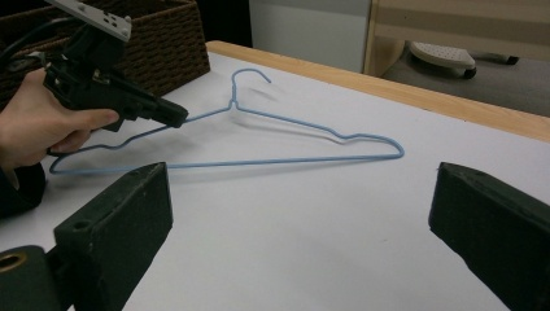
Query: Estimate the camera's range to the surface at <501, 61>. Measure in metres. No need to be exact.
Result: 1.71
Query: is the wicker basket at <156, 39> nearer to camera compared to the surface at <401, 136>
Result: No.
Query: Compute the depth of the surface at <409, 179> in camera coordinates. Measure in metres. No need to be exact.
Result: 0.29
